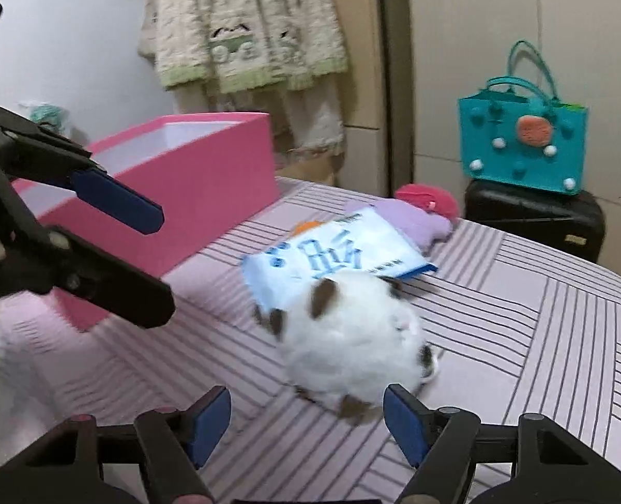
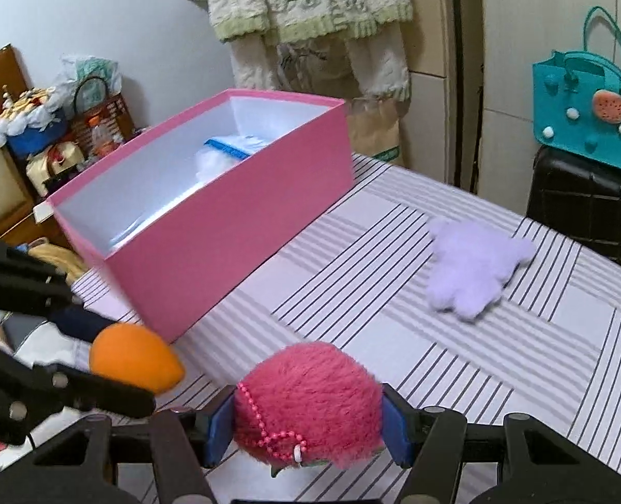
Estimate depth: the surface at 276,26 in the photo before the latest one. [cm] The surface at 276,26 in the photo before the latest one is at a depth of 98.0 centimeters.
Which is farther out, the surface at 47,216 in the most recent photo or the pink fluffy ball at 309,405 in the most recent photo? Out of the surface at 47,216 in the most recent photo and the pink fluffy ball at 309,405 in the most recent photo, the one further from the camera is the surface at 47,216 in the most recent photo.
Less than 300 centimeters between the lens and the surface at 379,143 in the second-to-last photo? Yes
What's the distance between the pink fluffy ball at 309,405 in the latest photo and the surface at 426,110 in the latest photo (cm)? The surface at 426,110 in the latest photo lies at a distance from the pink fluffy ball at 309,405 in the latest photo of about 130.7 centimeters.
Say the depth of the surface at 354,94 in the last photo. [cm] The z-distance from the camera to the surface at 354,94 in the last photo is 135.7 centimeters.
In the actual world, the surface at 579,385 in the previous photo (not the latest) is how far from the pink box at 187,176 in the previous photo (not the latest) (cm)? Measured point to point, the surface at 579,385 in the previous photo (not the latest) and the pink box at 187,176 in the previous photo (not the latest) are 36.1 centimeters apart.
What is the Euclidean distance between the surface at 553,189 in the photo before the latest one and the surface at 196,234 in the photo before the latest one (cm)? Between the surface at 553,189 in the photo before the latest one and the surface at 196,234 in the photo before the latest one, the distance is 77.3 centimeters.
